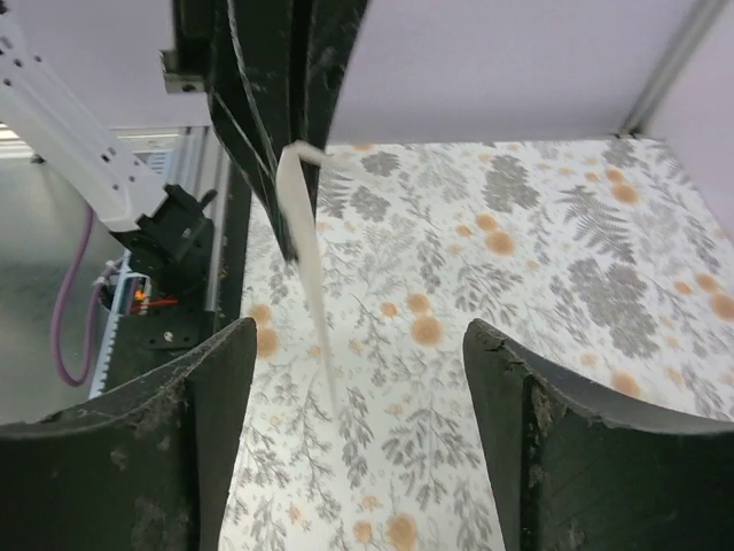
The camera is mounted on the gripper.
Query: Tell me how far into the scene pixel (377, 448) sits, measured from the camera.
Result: roughly 48.2 centimeters
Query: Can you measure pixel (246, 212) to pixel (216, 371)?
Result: roughly 58.2 centimeters
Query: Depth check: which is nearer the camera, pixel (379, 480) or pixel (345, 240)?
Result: pixel (379, 480)
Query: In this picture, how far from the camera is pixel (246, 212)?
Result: roughly 66.3 centimeters
